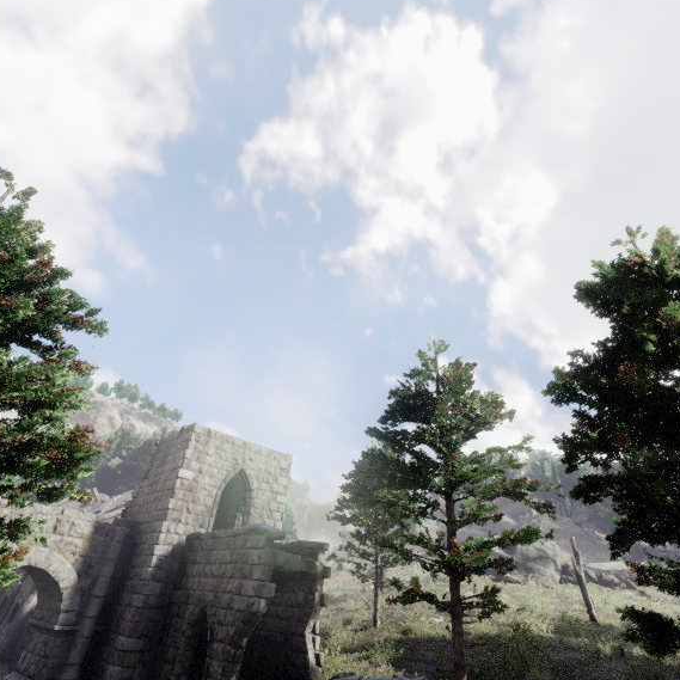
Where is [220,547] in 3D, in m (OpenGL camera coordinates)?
(-4.36, -7.64, -14.48)

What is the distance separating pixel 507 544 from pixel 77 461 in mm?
11106

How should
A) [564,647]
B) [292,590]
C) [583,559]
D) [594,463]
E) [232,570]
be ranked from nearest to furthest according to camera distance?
[594,463], [232,570], [292,590], [564,647], [583,559]

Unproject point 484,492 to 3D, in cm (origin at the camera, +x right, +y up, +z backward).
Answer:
(477, -502, -1261)

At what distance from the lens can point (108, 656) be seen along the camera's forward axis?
14548mm

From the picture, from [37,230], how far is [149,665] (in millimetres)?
15320

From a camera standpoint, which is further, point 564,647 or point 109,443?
point 109,443

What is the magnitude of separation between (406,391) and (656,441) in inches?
386

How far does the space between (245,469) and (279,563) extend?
281 inches

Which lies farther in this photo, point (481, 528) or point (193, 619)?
point (481, 528)

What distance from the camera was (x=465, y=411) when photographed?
1353 cm

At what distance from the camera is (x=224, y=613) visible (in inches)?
502

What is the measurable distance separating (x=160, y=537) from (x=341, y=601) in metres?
18.9

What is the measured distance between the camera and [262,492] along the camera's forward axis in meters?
19.7

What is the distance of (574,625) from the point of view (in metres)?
20.2

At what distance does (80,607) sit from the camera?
50.8ft

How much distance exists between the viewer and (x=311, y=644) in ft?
45.6

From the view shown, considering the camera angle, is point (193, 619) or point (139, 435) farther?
point (139, 435)

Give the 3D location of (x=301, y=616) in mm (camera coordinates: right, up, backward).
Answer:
(-1377, -10155, -14497)

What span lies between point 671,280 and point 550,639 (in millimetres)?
18008

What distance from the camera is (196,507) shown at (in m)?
17.2

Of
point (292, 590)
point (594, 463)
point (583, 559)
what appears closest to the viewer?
point (594, 463)

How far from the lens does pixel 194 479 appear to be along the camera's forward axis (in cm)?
1758
